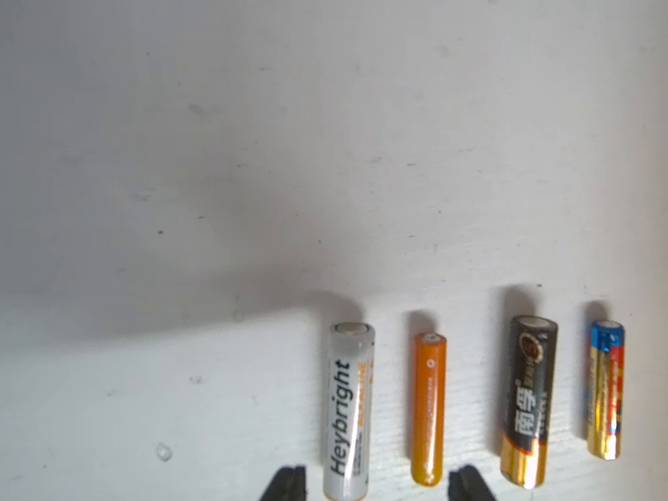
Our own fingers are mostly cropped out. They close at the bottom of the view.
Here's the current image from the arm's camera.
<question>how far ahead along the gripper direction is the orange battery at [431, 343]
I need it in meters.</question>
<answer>Approximately 0.042 m</answer>
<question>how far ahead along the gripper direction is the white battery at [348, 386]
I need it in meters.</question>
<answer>Approximately 0.030 m</answer>
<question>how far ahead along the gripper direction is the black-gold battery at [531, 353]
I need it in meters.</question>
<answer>Approximately 0.040 m</answer>
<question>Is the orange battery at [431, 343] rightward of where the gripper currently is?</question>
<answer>Yep</answer>
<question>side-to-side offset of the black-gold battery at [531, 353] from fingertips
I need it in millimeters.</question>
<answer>45 mm to the right</answer>
